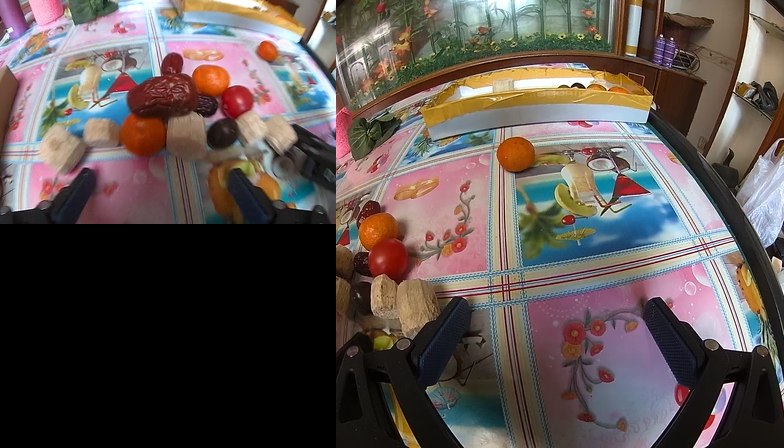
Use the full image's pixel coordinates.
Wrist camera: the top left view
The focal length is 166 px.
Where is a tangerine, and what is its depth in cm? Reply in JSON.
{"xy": [143, 134], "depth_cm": 10.7}
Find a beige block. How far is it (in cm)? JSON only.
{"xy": [186, 134], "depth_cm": 10.4}
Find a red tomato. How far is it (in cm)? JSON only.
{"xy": [237, 102], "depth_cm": 12.6}
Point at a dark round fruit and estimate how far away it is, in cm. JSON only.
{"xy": [222, 132], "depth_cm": 11.6}
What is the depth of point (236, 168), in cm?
10.3
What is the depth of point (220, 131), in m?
0.12
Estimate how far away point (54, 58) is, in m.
0.19
